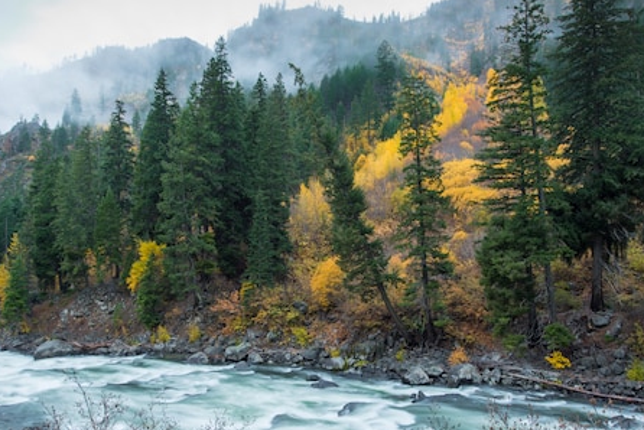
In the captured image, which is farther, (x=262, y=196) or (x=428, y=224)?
(x=262, y=196)

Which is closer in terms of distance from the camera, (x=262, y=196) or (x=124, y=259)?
(x=262, y=196)

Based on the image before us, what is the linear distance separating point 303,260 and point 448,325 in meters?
12.7

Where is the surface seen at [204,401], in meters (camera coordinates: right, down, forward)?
(-4.44, 7.04, 16.68)

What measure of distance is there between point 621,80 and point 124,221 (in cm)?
3690

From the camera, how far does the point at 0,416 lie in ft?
46.9

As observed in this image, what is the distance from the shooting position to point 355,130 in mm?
62344

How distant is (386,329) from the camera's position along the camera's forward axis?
23.7 meters

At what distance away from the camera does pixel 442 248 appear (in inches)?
881

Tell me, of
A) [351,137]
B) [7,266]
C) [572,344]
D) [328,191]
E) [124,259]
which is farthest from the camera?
[351,137]

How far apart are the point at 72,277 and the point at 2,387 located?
942 inches

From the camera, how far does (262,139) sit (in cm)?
3682

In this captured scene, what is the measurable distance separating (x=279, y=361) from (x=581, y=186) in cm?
1687

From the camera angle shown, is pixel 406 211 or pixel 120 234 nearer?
pixel 406 211

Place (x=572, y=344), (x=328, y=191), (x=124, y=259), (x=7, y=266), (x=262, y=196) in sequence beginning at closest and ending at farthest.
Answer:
(x=572, y=344) < (x=328, y=191) < (x=262, y=196) < (x=124, y=259) < (x=7, y=266)

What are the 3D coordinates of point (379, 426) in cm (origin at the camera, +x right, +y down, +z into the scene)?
(175, 651, 1364)

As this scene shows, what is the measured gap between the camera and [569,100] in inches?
761

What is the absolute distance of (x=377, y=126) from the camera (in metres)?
61.9

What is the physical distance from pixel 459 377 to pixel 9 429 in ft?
51.2

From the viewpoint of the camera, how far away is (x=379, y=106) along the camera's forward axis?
6603cm

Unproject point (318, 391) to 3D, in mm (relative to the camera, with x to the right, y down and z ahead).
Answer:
(-157, 7244, 18211)

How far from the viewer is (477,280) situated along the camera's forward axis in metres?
22.1

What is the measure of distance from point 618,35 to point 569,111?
3.37 meters
